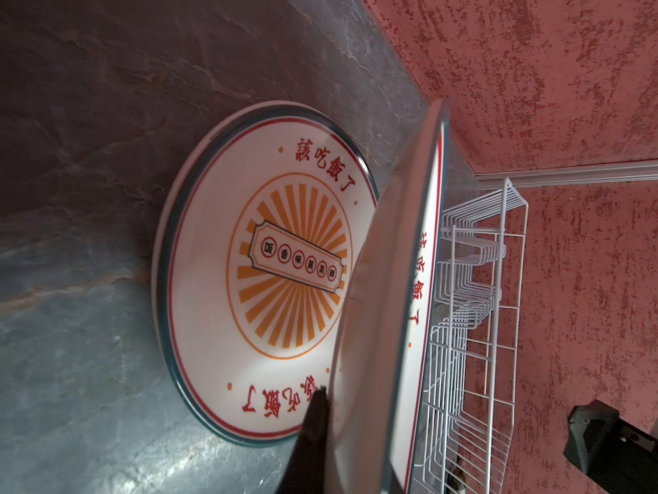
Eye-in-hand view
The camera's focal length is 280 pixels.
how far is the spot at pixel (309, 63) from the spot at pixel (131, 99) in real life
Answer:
5.3 inches.
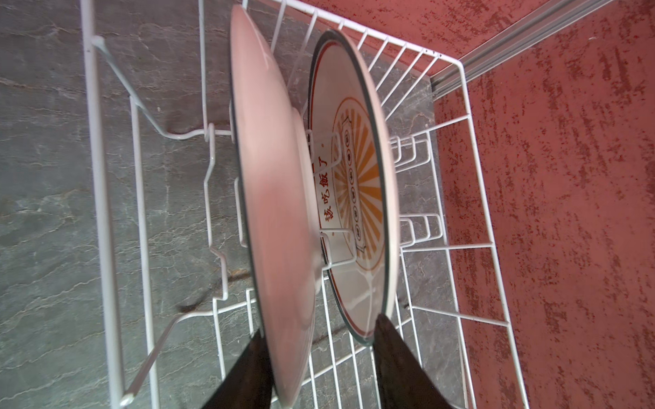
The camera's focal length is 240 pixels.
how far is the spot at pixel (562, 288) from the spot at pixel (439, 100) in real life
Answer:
14.9 inches.
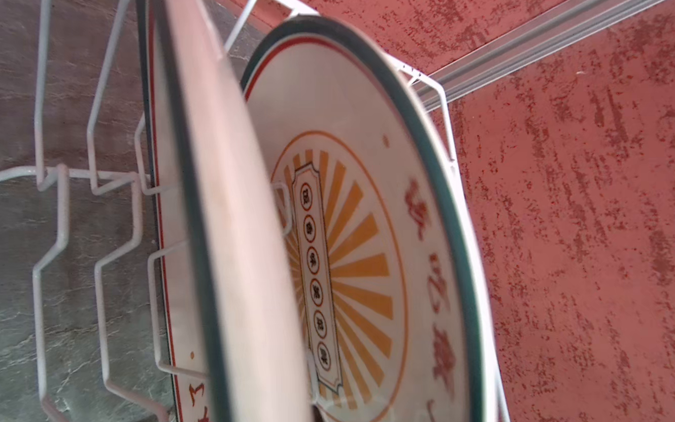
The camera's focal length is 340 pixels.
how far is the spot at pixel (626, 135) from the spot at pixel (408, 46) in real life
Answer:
9.3 inches.
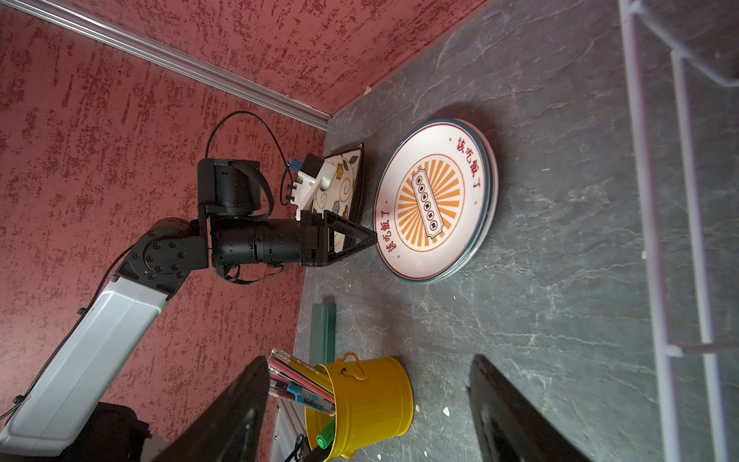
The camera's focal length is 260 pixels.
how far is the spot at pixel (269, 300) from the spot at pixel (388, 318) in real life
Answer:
17.5 inches.
